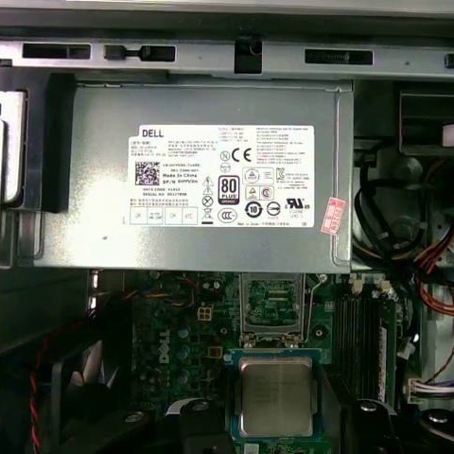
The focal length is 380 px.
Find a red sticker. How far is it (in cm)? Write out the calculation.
Pixel: (332, 221)
Edges: (329, 233), (337, 199)
Apparent size = √((337 − 329)² + (233 − 199)²) = 35 px
True size ≈ 1.5 cm
Depth = focal length × true size / apparent size = 380 × 1.5 / 35 = 16.3 cm
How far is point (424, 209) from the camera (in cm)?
29.0
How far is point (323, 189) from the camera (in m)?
0.16
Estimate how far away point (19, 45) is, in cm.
14.8
